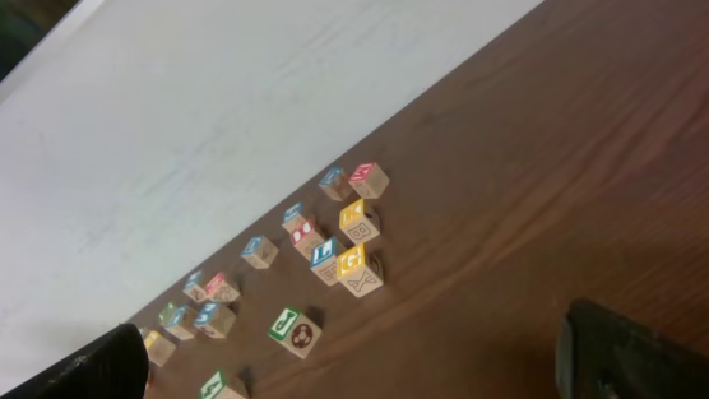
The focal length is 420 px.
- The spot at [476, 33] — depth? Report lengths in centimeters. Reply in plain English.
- Measured from the camera, the spot at [476, 33] is 56.0 cm away.
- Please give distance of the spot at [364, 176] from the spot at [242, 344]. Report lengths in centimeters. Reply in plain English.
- distance from the spot at [364, 176] to the spot at [242, 344] is roughly 22.1 cm
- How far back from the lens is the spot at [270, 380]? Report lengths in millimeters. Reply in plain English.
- The camera sees the spot at [270, 380] at a depth of 364 mm.
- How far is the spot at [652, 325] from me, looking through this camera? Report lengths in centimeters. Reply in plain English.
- From the viewpoint of this photo, the spot at [652, 325] is 21.5 cm away.
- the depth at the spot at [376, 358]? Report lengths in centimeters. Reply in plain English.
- Looking through the camera, the spot at [376, 358] is about 30.9 cm away.
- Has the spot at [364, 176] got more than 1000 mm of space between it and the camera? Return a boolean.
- False
